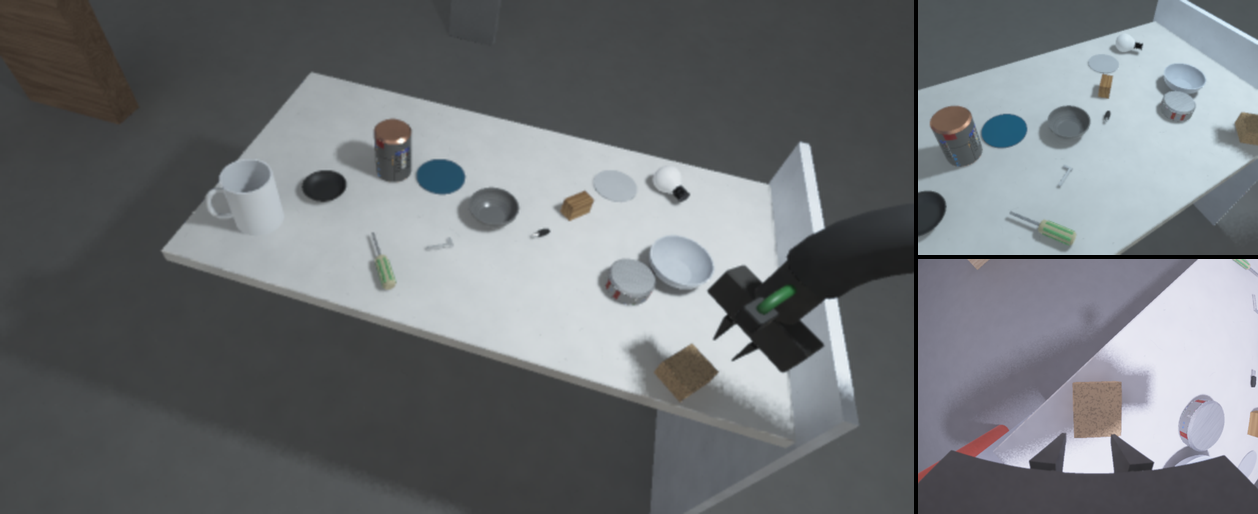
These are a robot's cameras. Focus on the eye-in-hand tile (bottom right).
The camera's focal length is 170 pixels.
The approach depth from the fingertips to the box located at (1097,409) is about 3.0 inches.
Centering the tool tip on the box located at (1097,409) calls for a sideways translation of 0.5 inches right.
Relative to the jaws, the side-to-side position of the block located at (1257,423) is 14.6 inches right.
